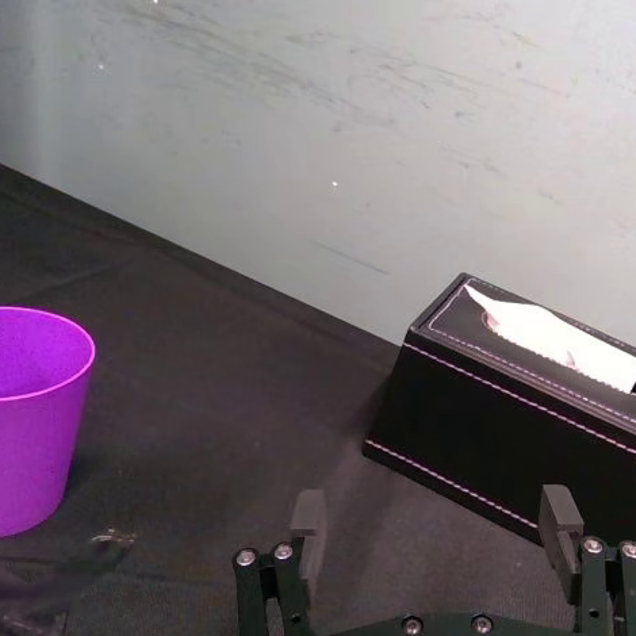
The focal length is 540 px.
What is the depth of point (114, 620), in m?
0.21
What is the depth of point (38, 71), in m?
0.81
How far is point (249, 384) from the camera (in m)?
0.36
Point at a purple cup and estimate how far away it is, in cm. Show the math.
Location: (25, 357)
Edge pixels: (27, 309), (27, 528)
Size in the image = 528 - 309 = 219 px
True size ≈ 9.3 cm
Depth = focal length × true size / size in the image = 540 × 9.3 / 219 = 22.9 cm
